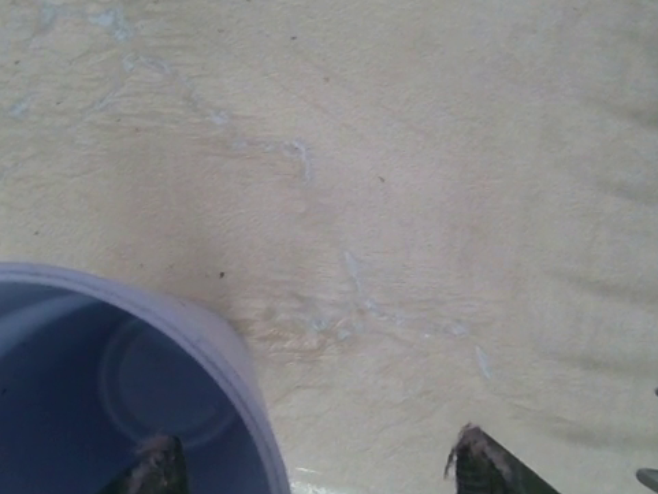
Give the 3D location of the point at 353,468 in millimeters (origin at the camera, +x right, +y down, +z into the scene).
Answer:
(10, 88, 208)

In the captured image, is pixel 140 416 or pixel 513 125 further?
pixel 513 125

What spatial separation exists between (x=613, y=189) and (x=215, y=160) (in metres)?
0.161

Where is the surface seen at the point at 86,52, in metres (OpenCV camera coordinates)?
(-0.093, -0.075, 0.205)

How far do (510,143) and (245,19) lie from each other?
0.379 feet

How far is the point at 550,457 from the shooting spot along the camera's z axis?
0.706ft

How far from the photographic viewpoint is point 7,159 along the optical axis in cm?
20.1

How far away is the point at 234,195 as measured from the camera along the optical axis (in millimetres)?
208

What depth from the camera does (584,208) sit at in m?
0.220

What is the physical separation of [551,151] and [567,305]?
63 mm

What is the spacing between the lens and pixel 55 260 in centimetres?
20.1

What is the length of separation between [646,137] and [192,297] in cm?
19.5

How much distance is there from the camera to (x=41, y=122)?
202 millimetres

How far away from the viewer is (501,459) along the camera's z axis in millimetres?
80

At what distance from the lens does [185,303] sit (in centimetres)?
19.9

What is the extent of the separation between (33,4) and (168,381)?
0.153 meters

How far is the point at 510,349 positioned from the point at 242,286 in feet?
0.362

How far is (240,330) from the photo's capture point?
206mm

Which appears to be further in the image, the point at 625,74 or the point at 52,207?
the point at 625,74

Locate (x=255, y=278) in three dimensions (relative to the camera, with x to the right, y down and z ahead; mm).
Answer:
(-29, 12, 207)
